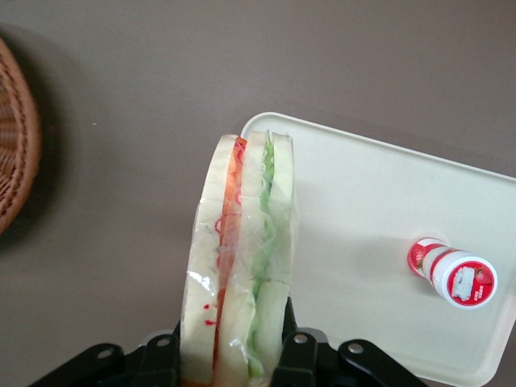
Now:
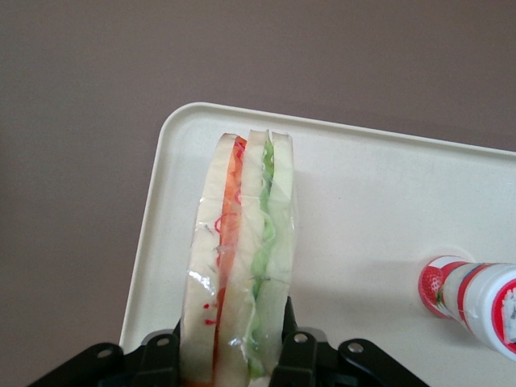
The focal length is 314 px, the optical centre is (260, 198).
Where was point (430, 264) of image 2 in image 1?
[418, 242]
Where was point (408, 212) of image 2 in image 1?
[409, 205]
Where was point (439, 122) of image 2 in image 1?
[444, 142]
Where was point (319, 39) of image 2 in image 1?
[366, 66]
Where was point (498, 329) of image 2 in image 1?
[449, 288]
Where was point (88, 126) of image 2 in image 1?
[183, 120]
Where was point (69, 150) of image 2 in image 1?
[169, 137]
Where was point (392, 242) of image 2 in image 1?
[395, 225]
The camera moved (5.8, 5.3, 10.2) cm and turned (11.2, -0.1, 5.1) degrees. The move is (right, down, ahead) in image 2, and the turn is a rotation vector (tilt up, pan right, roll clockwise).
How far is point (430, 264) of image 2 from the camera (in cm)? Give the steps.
In image 1: (418, 242)
Lens distortion: small
Corrected for the turn = (418, 242) rotated by (-11.2, 0.1, -5.1) degrees = (432, 292)
Parallax in y = 292 - 264 = 28 px
Pixels from centre = 292 - 198 = 94 px
Depth = (focal length · move down - pixels from centre · move ahead) / parallax = (314 · 5.3 - 94 · 10.2) / 28 = (1664.2 - 958.8) / 28 = 705.4 / 28 = 25.2 cm
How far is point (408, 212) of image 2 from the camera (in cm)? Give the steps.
In image 1: (409, 205)
Lens distortion: small
Corrected for the turn = (409, 205) rotated by (-11.2, 0.1, -5.1) degrees = (415, 254)
Parallax in y = 254 - 212 = 42 px
Pixels from centre = 254 - 198 = 56 px
Depth = (focal length · move down - pixels from centre · move ahead) / parallax = (314 · 5.3 - 56 · 10.2) / 42 = (1664.2 - 571.2) / 42 = 1093 / 42 = 26.0 cm
